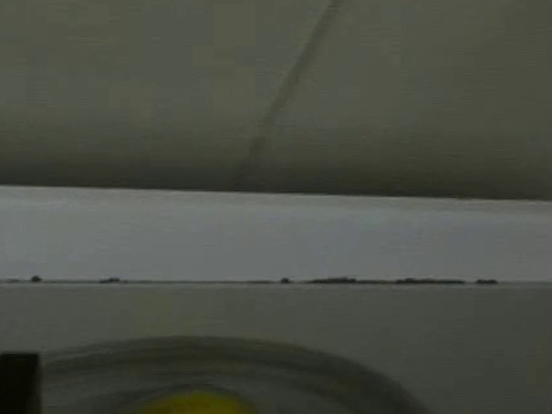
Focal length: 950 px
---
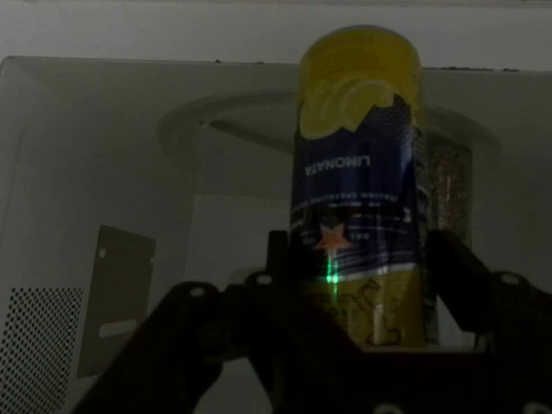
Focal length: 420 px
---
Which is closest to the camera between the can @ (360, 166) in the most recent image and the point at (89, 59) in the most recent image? The can @ (360, 166) in the most recent image.
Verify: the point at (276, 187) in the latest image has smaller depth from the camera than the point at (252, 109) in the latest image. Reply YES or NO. NO.
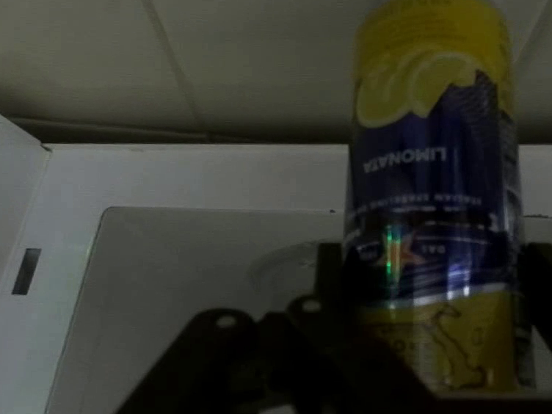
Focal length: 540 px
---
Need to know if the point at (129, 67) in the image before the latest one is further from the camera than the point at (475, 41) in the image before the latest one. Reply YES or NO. YES.
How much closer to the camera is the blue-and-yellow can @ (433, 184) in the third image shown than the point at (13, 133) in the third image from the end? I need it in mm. 144mm.
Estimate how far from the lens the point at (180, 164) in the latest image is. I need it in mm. 290mm.
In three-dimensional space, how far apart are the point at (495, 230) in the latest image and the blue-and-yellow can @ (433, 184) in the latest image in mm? 21mm.
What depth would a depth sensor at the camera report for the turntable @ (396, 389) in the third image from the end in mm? 336mm.
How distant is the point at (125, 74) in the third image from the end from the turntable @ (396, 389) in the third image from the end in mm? 143mm.
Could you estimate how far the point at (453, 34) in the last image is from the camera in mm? 163mm.
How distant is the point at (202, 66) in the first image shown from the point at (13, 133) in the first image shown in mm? 61mm.
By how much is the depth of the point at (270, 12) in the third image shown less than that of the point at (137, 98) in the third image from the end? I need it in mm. 79mm.
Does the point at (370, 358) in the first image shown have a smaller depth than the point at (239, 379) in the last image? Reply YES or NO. NO.
